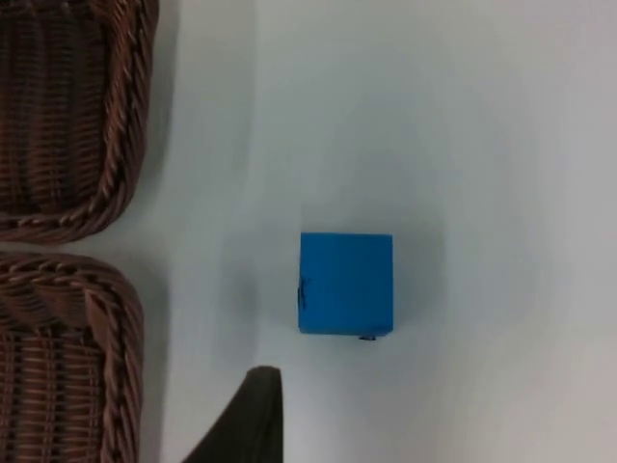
What distance is the spot at <335, 34> from the camera at? 38.8 centimetres.
distance from camera to the spot at <138, 223>? 36.2 centimetres.
Estimate how far from the lens the spot at <315, 135> is. 37.1 centimetres.
Compute the norm of the vector from the spot at <335, 34> to the spot at <266, 103>. 6.6 centimetres.
Report the depth value at the spot at <350, 111>. 37.5 centimetres.
What's the z-distance of the spot at <294, 196> from the camera? 36.2 centimetres.
Could you estimate how far the spot at <266, 103> is from the camera? 37.8 centimetres.
